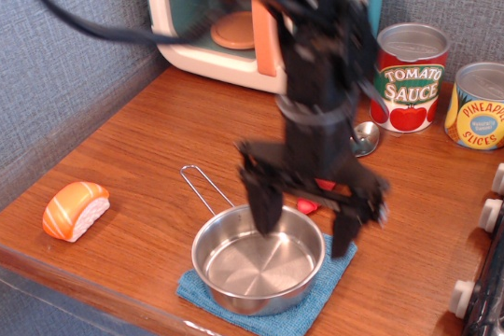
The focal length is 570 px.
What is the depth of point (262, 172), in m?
0.364
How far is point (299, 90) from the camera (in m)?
0.306
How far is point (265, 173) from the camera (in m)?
0.367
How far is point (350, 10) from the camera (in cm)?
26.6
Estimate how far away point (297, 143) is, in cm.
32.9
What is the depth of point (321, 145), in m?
0.322
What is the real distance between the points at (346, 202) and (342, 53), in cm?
9.5
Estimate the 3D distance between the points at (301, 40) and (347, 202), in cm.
10.0
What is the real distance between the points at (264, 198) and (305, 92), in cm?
8.7
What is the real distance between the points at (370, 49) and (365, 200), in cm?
9.0
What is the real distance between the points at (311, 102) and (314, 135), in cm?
2.1
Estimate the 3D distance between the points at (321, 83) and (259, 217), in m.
0.118
